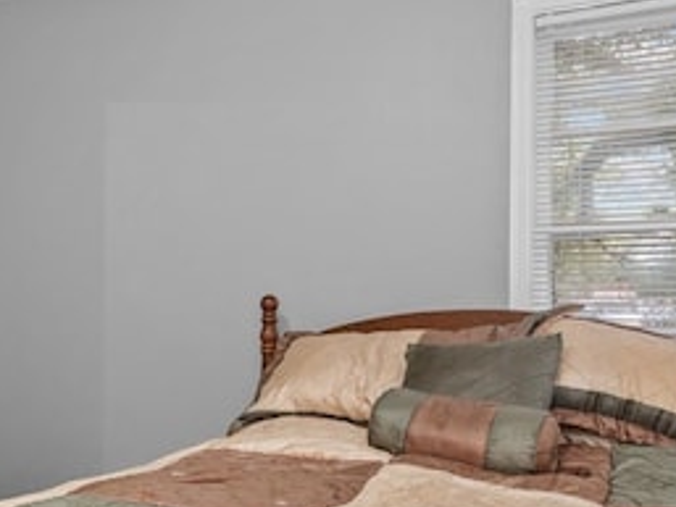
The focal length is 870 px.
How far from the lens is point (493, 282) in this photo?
298 centimetres

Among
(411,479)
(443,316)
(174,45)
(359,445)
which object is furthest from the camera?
(174,45)

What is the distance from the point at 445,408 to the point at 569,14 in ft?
4.76

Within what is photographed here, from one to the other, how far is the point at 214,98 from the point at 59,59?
2.67ft

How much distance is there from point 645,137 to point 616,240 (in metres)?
0.32

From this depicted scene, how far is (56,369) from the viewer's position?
11.7 ft

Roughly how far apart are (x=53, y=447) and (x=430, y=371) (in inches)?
75.3

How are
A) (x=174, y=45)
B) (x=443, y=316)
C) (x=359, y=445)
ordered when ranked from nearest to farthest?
1. (x=359, y=445)
2. (x=443, y=316)
3. (x=174, y=45)

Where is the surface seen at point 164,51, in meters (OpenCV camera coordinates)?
(-0.70, -0.81, 3.48)

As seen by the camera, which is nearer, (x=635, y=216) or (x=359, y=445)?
(x=359, y=445)

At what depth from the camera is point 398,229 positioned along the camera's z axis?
3101 millimetres

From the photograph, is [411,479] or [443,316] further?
[443,316]

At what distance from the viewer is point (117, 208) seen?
3.50 m

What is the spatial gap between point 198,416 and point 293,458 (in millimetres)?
1378

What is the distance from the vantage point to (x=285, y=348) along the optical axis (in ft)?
9.32

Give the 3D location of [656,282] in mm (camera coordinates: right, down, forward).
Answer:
(929, 96, 2877)

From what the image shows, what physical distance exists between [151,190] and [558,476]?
2060mm

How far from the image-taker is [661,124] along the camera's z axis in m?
2.87

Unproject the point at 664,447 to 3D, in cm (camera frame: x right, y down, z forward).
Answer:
(72, 45, 215)

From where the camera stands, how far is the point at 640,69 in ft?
9.63

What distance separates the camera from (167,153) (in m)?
3.44

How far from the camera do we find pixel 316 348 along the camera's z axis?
8.89 feet

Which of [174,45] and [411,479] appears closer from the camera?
[411,479]
